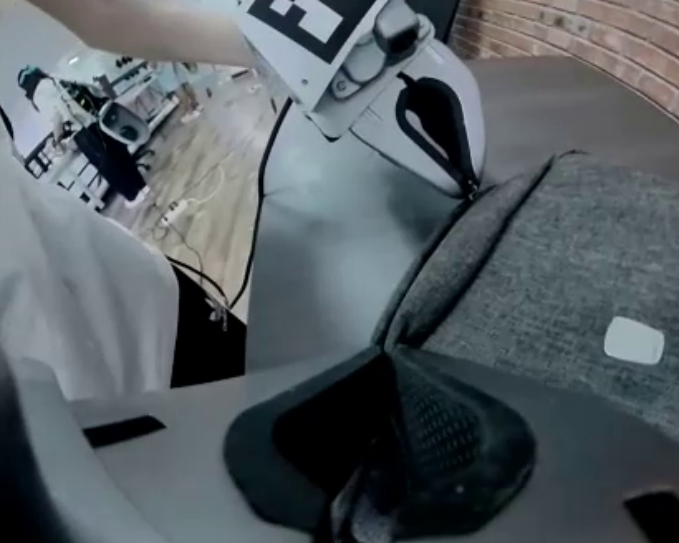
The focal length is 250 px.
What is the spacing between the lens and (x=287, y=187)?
1.033ft

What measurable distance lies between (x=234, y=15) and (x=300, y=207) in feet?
0.700

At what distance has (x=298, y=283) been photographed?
0.781ft

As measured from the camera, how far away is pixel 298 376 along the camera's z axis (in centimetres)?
19.4

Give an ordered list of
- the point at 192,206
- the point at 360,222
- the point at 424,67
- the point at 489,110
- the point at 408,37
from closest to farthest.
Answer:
the point at 408,37 → the point at 424,67 → the point at 360,222 → the point at 489,110 → the point at 192,206

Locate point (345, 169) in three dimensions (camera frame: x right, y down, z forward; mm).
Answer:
(5, -128, 301)

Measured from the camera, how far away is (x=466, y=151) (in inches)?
5.76

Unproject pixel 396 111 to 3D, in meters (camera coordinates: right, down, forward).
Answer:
(0.035, -0.104, 0.140)

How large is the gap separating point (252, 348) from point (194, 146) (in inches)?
120.53

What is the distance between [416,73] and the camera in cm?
12.5

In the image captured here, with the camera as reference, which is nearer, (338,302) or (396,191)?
(338,302)

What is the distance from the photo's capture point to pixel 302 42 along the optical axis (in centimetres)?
9.3

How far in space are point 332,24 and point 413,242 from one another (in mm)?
180

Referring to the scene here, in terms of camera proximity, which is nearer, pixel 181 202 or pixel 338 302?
pixel 338 302

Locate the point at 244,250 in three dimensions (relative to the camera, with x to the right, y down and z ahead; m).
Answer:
(-0.541, -0.106, 1.417)

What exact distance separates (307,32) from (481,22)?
1.241 m

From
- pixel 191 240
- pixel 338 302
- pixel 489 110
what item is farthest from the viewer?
pixel 191 240

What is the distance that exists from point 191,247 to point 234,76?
12.412 feet

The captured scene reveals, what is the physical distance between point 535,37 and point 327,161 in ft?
2.844

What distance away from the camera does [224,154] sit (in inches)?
82.81

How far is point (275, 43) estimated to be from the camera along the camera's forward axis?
0.303 ft

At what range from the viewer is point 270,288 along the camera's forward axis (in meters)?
0.245

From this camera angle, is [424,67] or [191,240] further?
[191,240]
